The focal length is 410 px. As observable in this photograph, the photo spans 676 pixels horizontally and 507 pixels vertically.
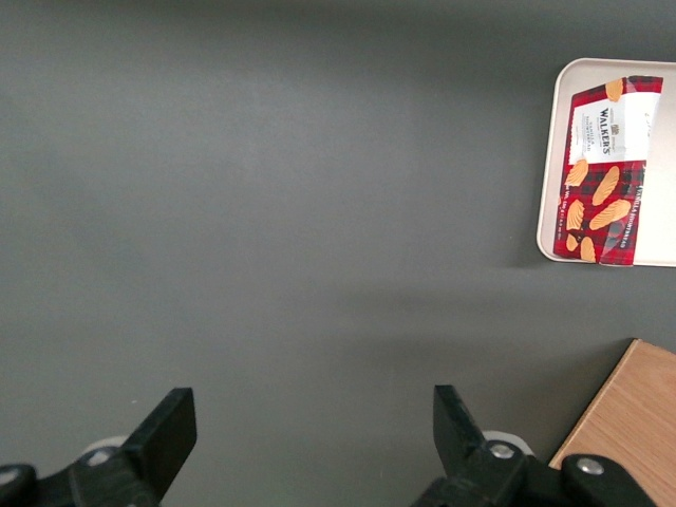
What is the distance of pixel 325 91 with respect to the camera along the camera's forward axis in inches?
21.11

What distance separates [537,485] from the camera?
3.84 inches

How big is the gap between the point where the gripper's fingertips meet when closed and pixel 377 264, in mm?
418

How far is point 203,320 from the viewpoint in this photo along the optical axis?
1.930 ft

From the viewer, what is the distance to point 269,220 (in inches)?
22.22

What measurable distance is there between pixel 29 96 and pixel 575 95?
716mm

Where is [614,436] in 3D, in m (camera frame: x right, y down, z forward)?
(0.365, 0.238, 0.544)

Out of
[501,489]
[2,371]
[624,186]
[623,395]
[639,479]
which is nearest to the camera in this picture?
[501,489]

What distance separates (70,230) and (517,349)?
0.657 m

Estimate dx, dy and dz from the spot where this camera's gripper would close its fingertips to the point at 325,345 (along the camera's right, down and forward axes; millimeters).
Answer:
(-10, 74, 431)

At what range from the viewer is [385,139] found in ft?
1.792

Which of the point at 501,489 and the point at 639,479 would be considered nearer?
the point at 501,489

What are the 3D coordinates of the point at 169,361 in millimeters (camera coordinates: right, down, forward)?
(-252, 151, 599)

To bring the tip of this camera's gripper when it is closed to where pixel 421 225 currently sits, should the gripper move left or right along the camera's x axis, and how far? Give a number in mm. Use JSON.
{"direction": "right", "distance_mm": 124}

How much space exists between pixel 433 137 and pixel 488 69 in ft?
0.365

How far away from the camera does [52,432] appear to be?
61.7 cm

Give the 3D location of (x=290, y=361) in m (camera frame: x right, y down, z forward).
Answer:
(-0.073, 0.150, 0.599)

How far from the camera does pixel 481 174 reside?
1.817 feet

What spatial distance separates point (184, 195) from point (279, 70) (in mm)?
210

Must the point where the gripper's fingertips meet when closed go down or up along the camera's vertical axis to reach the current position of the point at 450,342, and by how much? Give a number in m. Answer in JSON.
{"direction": "down", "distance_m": 0.069}

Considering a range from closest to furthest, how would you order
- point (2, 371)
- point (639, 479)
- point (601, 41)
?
1. point (639, 479)
2. point (601, 41)
3. point (2, 371)

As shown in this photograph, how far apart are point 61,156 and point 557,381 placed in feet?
2.526

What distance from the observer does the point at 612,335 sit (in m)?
0.592

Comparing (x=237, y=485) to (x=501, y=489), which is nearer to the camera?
(x=501, y=489)

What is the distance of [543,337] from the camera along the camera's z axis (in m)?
0.592

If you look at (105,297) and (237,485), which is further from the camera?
(237,485)

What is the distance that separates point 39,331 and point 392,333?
0.511 metres
